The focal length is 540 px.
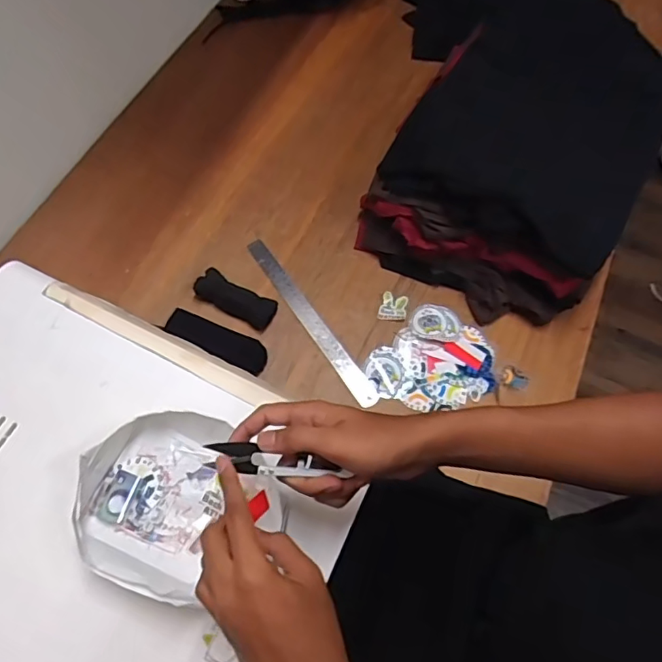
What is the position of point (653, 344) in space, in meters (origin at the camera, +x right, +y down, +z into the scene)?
(1.002, 0.041, 1.704)

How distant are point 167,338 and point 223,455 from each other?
0.23m

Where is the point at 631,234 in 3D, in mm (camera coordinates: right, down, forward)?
(1025, -331, 1860)

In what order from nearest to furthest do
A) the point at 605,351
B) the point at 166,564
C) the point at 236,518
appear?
the point at 236,518 < the point at 166,564 < the point at 605,351

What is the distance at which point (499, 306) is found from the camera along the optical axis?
0.82 m

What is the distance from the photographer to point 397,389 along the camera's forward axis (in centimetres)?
77.1

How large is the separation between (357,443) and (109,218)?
680 millimetres

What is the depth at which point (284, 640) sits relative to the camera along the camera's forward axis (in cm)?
34.7

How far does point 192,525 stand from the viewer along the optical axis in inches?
20.47

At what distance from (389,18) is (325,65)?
0.655 feet

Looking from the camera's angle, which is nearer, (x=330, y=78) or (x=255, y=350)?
(x=255, y=350)

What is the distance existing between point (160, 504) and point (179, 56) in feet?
2.91

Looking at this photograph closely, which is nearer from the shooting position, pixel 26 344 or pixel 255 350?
pixel 26 344

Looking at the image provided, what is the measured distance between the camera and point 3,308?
1.983 ft

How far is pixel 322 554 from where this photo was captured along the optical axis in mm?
519

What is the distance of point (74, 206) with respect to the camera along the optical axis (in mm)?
897

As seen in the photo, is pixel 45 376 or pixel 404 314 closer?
pixel 45 376

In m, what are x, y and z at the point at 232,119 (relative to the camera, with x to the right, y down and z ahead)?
(-0.182, -0.390, 0.973)

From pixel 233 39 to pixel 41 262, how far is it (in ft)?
1.92

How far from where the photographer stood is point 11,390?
0.57 meters

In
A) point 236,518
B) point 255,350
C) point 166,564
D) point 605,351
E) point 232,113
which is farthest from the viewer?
point 605,351

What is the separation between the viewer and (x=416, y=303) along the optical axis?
2.733ft

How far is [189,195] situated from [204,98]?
0.733 ft
